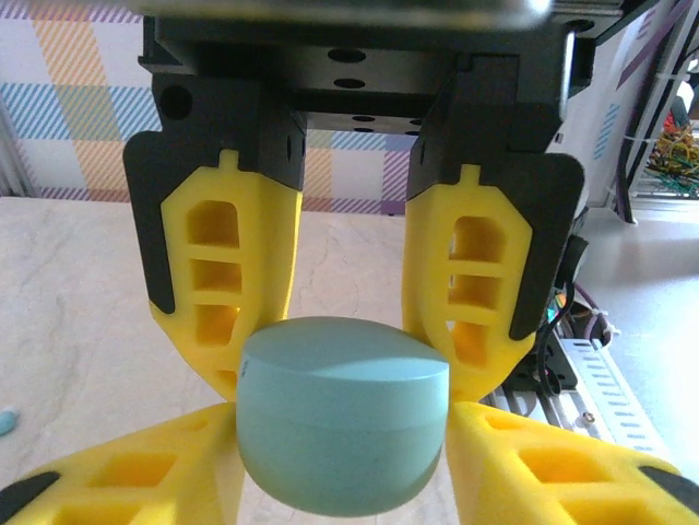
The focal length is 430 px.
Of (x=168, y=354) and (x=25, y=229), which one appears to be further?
(x=25, y=229)

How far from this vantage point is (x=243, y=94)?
76mm

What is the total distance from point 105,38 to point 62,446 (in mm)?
572

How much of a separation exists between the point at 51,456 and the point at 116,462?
0.348 meters

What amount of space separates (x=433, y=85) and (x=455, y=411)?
0.208ft

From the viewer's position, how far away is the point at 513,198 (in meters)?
0.077

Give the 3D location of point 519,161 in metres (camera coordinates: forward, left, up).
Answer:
(0.074, -0.031, 0.018)

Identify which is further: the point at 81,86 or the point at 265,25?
the point at 81,86

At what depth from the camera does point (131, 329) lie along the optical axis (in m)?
0.448

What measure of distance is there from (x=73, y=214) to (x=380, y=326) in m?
0.702

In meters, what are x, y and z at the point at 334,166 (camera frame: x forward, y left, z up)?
(0.718, 0.014, 0.162)

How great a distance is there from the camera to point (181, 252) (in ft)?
0.279

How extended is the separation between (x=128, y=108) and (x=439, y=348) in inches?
29.31

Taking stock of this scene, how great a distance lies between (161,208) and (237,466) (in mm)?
52

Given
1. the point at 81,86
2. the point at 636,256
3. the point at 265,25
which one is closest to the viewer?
the point at 265,25

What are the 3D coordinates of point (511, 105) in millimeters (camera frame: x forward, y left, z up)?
(71, -28, 26)

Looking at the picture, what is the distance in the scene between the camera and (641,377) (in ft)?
1.349

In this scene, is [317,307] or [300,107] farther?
[317,307]

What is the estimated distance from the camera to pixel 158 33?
0.228 ft

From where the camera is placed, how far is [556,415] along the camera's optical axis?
0.374 metres

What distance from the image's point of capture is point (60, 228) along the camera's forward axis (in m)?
0.618

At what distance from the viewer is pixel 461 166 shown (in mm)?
75

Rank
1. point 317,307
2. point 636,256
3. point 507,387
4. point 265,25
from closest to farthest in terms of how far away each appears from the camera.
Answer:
point 265,25
point 507,387
point 317,307
point 636,256
